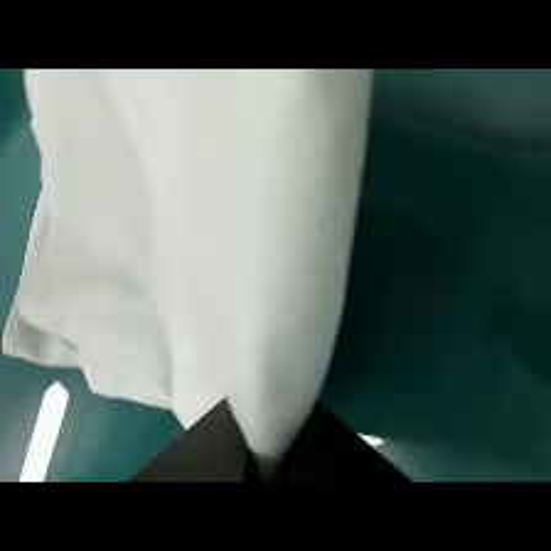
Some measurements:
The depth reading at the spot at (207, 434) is 12 cm.
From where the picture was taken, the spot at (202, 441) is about 12 cm away.
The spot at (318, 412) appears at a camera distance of 14 cm.
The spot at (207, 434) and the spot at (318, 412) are 3 cm apart.
